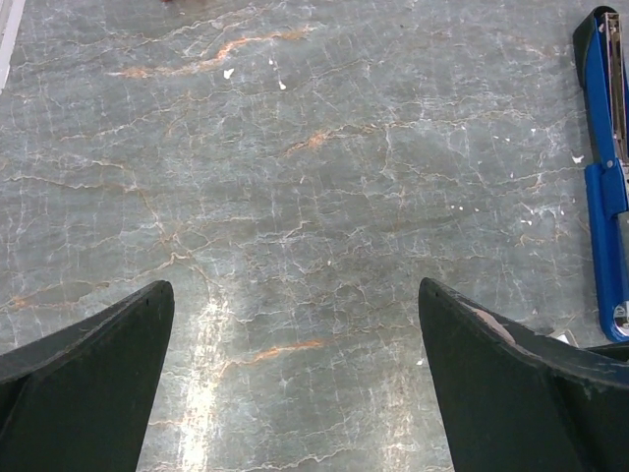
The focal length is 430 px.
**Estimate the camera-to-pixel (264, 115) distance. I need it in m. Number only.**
0.360

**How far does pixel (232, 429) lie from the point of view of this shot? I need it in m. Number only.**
0.317

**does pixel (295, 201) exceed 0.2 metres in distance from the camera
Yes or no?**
Yes.

